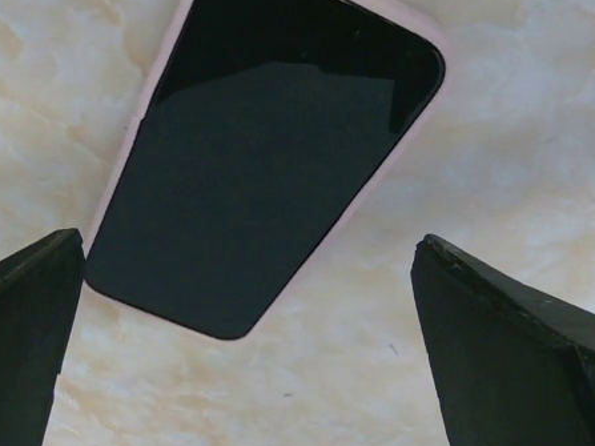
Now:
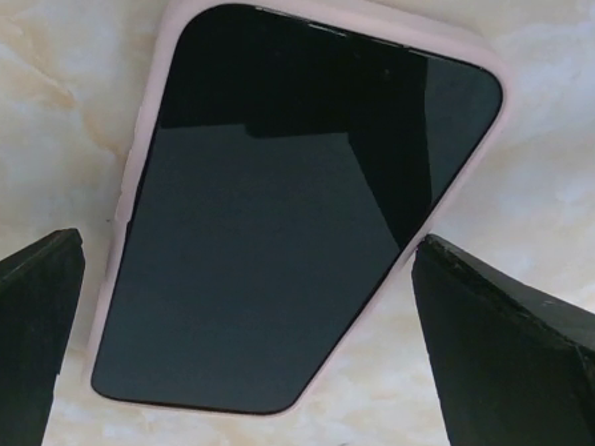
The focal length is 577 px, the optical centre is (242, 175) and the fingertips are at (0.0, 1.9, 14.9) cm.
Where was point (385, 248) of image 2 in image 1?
[341, 192]
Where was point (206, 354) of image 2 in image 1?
[182, 265]
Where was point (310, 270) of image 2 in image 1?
[278, 201]
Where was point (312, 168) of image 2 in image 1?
[290, 107]
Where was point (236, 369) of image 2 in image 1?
[204, 285]
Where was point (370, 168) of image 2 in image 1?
[337, 115]
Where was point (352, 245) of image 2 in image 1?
[314, 184]
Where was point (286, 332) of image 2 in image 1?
[251, 256]
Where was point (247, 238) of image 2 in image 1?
[230, 163]
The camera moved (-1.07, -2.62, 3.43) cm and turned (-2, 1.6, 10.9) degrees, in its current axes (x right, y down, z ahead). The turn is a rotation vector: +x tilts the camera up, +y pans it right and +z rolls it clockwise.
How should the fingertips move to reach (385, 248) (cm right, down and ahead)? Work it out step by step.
Match in image 1: (341, 192)
Lens distortion: small
Corrected for the turn = (341, 192) rotated by (2, -1.6, -10.9) degrees = (324, 155)
Disparity in y = 155 - 248 = -93 px
Pixels from centre = 155 - 175 = -20 px
Depth = (focal length * move down - pixels from centre * move ahead) / disparity = (577 * (-2.62) - (-20) * 3.43) / (-93) = (-1511.74 - (-68.6)) / (-93) = -1443.14 / (-93) = 15.5 cm
Right of the camera = (x - centre x) * depth / focal length = (385 - 242) * 15.5 / 577 = 3.8 cm
Down from the camera = (y - centre y) * depth / focal length = (248 - 175) * 15.5 / 577 = 2.0 cm
From the fingertips = (right, down, depth) - fingertips = (3.8, 2.0, 15.5) - (0.0, 1.9, 14.9) = (3.8, 0.1, 0.6) cm
Is that point where the fingertips would close? maybe
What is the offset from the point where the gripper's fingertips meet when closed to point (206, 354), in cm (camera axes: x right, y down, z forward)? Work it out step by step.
Match in image 1: (182, 265)
Lens distortion: small
Corrected for the turn = (182, 265) rotated by (2, -1.6, -10.9) degrees = (182, 256)
Disparity in y = 256 - 354 = -98 px
Pixels from centre = 256 - 175 = 81 px
Depth = (focal length * move down - pixels from centre * move ahead) / disparity = (577 * (-2.62) - 81 * 3.43) / (-98) = (-1511.74 - 277.83) / (-98) = -1789.57 / (-98) = 18.3 cm
Right of the camera = (x - centre x) * depth / focal length = (206 - 242) * 18.3 / 577 = -1.1 cm
Down from the camera = (y - centre y) * depth / focal length = (354 - 175) * 18.3 / 577 = 5.7 cm
From the fingertips = (right, down, depth) - fingertips = (-1.1, 5.7, 18.3) - (0.0, 1.9, 14.9) = (-1.1, 3.8, 3.4) cm
Is that point where the fingertips would close? no
